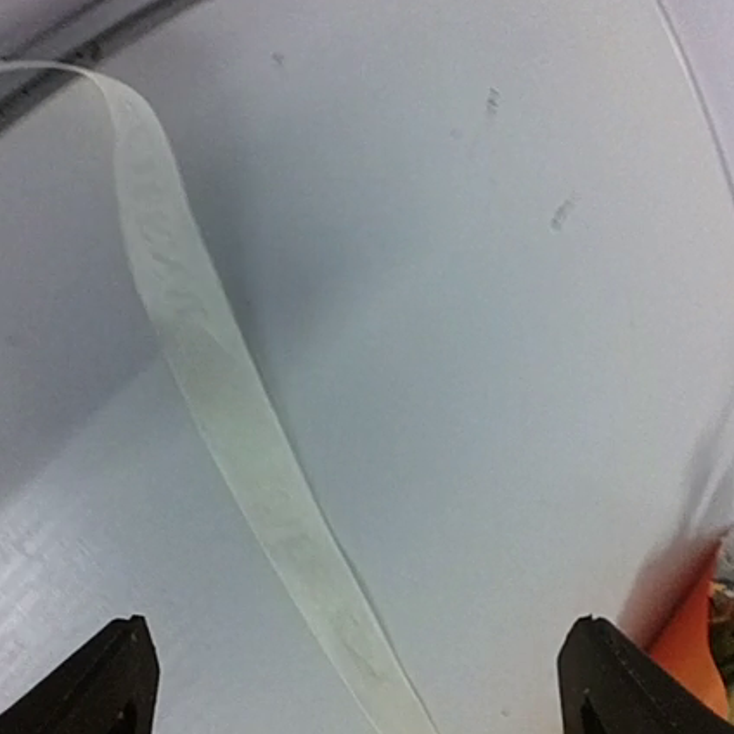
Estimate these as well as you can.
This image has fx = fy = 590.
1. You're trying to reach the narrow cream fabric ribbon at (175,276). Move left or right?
Left, I think.
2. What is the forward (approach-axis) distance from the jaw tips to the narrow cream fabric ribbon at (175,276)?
About 10.0 centimeters.
